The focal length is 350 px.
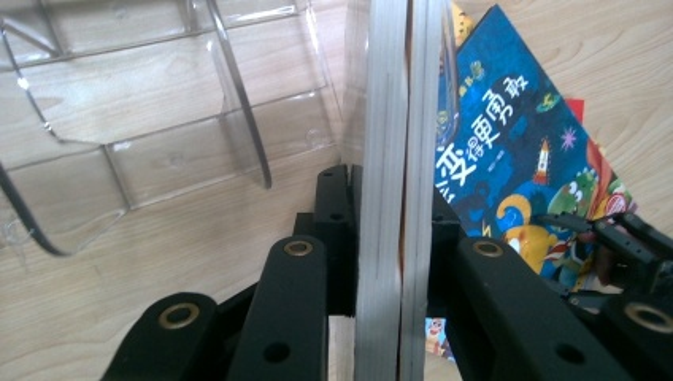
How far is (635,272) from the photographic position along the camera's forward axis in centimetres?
30.0

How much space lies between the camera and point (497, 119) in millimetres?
296

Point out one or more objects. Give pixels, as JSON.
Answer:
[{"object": "clear rack", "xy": [161, 134]}]

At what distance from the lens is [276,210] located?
10.58 inches

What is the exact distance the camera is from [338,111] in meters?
0.275

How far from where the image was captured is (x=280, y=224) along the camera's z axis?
27.1 centimetres

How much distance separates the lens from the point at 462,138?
0.287 metres

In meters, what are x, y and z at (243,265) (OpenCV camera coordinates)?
(-0.072, 0.058, 0.266)

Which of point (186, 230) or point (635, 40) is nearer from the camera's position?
point (186, 230)

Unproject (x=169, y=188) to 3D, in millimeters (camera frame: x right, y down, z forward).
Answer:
(-117, -2, 239)

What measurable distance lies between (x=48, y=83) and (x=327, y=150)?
185 millimetres

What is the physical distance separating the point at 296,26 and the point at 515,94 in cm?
19.5

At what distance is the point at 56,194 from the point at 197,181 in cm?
8.4

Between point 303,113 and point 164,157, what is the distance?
0.343ft

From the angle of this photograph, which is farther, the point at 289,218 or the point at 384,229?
the point at 289,218

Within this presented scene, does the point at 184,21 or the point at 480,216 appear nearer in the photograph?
the point at 184,21

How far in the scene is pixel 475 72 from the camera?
0.282 m

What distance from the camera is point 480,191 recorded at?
0.301 metres
